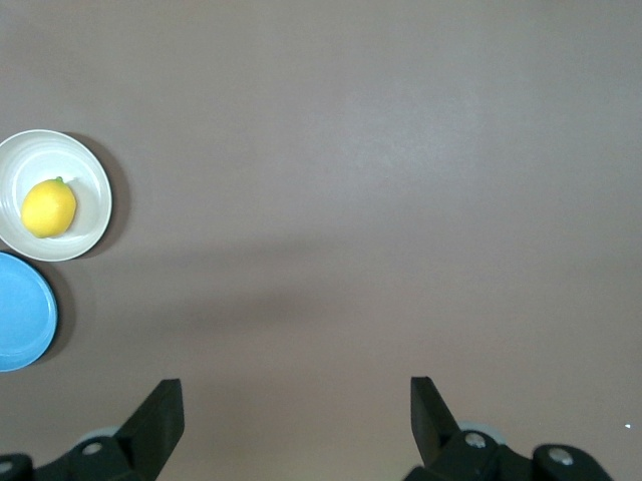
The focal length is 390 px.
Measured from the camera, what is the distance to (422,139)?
1.894 ft

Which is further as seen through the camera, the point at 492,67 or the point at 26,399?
the point at 26,399

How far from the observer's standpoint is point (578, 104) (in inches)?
22.24

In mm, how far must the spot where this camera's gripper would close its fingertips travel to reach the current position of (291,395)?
507

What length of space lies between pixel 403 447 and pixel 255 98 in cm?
60.5

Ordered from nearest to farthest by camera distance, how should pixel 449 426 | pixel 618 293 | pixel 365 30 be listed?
pixel 449 426 → pixel 365 30 → pixel 618 293

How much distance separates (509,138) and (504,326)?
0.949ft

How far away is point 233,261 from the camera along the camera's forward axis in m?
0.607

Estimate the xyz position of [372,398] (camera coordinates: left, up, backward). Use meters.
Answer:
(-0.080, -0.254, -0.630)

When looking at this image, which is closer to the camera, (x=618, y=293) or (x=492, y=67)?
(x=492, y=67)

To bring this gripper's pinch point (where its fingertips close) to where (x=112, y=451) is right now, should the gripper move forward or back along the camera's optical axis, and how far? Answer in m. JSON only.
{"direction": "back", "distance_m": 0.061}

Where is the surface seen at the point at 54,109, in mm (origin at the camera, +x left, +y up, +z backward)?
(408, 201, -584)

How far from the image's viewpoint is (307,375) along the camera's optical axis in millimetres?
627

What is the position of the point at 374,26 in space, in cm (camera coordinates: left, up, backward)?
(-7.4, 31.3, -55.8)

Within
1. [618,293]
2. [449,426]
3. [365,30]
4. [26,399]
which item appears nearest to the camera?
[449,426]

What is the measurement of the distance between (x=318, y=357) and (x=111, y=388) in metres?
0.348

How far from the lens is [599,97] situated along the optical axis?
0.563 metres

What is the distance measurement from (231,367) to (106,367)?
207 millimetres

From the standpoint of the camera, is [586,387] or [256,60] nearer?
[256,60]

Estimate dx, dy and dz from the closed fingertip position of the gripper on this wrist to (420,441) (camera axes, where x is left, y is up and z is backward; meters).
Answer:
(-0.045, -0.010, 0.029)

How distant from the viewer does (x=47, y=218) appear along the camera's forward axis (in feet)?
1.805

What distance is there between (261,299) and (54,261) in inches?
12.62

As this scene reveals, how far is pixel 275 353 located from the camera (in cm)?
62.4

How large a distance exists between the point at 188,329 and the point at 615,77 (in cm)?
74.8

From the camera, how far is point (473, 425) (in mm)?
631

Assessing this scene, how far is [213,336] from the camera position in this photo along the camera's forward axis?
623 mm

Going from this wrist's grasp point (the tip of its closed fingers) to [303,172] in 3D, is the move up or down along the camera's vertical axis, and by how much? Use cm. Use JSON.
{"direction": "up", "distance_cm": 16.5}
